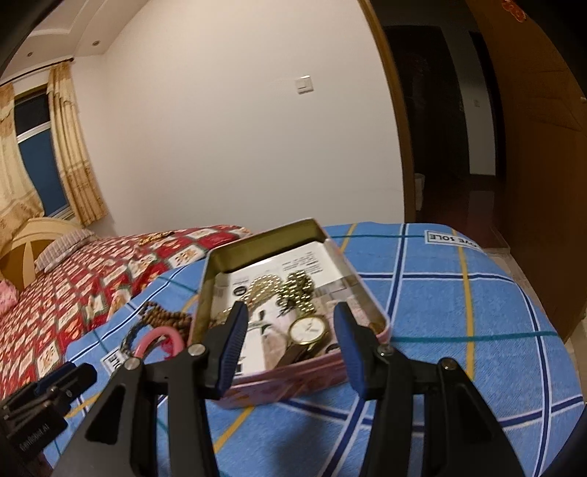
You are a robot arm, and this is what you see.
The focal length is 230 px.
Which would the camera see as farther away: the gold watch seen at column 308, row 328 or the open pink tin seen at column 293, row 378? The gold watch.
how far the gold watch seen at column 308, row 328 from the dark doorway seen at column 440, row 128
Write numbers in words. One hundred ten inches.
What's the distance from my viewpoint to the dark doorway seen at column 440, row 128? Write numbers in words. Seventy-two inches.
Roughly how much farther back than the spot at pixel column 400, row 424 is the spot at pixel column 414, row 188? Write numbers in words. Forty inches.
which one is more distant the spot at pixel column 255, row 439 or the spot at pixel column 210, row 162 The spot at pixel column 210, row 162.
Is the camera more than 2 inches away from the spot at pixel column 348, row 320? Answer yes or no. Yes.
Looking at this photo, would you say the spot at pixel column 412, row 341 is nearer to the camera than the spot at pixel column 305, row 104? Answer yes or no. Yes.
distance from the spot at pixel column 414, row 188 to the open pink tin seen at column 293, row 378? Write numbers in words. Forty-eight inches.
